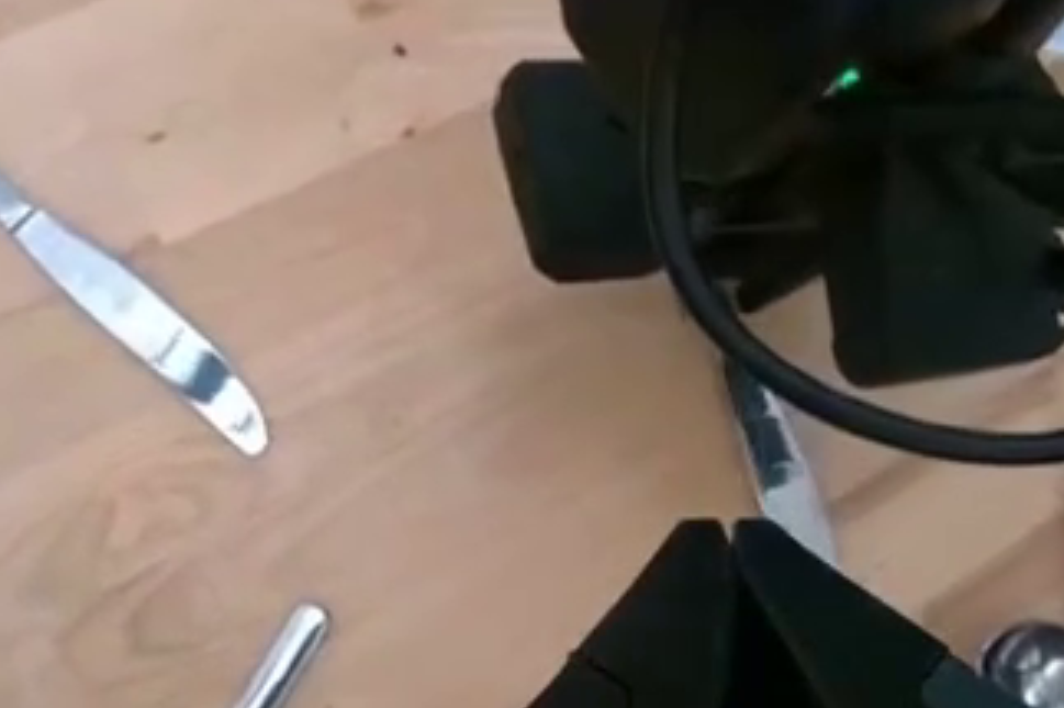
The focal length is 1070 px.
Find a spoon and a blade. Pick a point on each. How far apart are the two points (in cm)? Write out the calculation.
Spoon: at (1036, 656), depth ≈ 36.2 cm
Blade: at (90, 274), depth ≈ 34.8 cm
Difference in the image plane ≈ 34.0 cm
Depth difference = 36.2 − 34.8 = 1.4 cm
Straight-line distance = √(difference in the image plane² + depth difference²) = √(34.0² + 1.4²) = 34.0 cm
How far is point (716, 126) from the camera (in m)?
0.207
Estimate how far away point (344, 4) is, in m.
0.388
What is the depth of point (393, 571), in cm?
34.2
